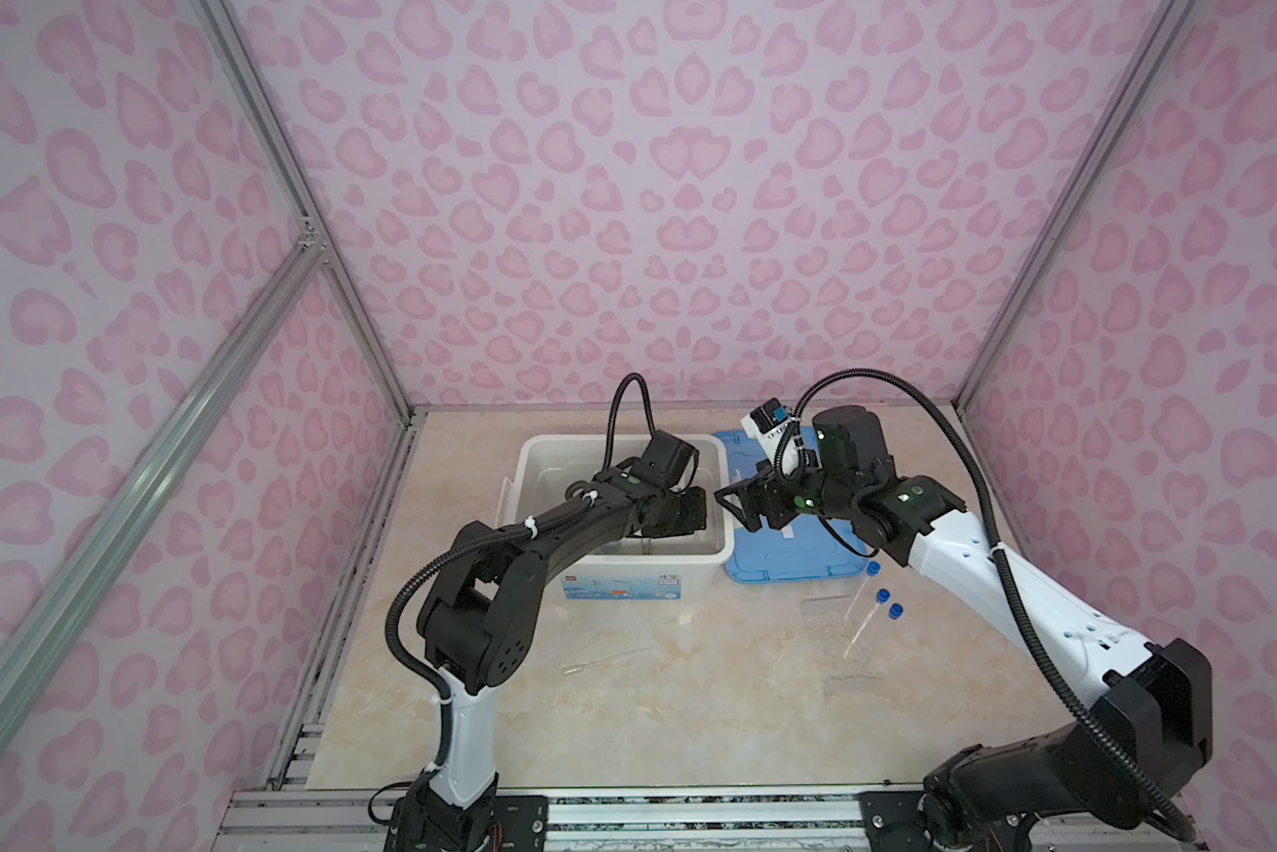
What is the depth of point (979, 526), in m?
0.54
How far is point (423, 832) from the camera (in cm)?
74.0
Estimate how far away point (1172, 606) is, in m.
0.79
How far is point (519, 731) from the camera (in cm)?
83.4
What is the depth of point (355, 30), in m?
0.76
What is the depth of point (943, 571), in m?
0.54
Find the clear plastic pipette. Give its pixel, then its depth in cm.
(572, 669), 88.0 cm
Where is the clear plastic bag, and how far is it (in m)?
(839, 677), 0.843 m
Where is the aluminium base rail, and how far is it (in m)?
(305, 834), 0.761 m
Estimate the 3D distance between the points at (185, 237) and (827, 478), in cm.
82.0
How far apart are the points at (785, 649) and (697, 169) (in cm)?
75.5
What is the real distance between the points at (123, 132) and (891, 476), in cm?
90.1
